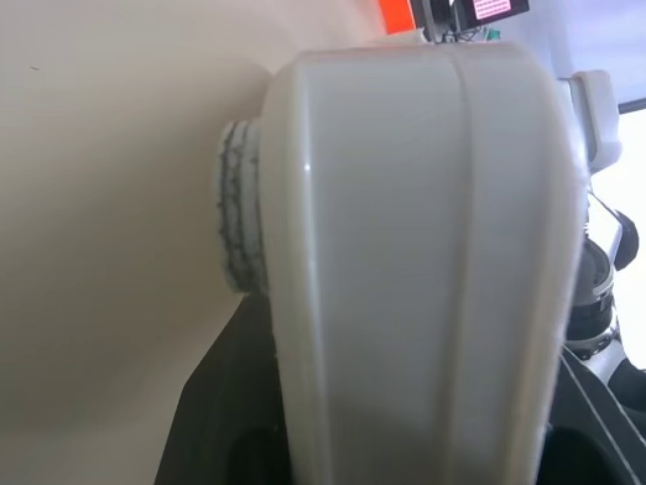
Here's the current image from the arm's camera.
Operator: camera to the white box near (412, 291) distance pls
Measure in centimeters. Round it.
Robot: 6cm
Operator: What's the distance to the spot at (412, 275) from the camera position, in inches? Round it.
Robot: 2in
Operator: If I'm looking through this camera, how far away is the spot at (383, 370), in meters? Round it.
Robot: 0.06m
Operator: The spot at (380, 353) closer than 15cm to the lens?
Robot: yes
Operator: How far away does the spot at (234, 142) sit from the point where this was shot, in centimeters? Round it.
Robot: 6cm
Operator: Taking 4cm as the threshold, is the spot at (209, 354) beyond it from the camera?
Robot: yes
